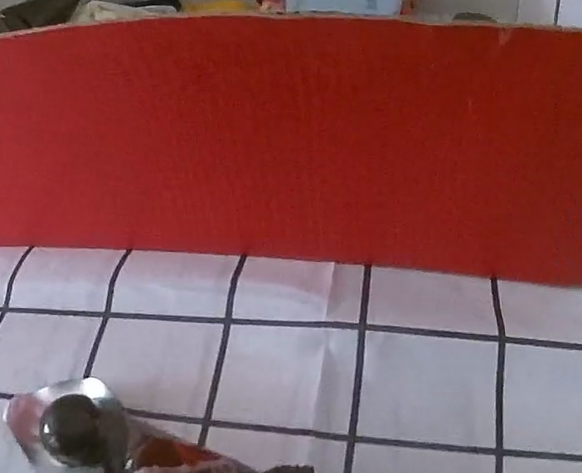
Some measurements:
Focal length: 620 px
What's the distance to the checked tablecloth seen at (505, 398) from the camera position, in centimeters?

18.3 centimeters

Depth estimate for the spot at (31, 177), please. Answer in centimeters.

20.9 centimeters

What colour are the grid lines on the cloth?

Black or very dark grey

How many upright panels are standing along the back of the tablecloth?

There is one upright panel.

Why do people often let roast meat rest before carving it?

Resting helps the meat keep its juices when it is cut.

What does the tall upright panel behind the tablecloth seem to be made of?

It seems to be made of cardboard.

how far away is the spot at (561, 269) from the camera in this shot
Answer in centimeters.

20.4 centimeters

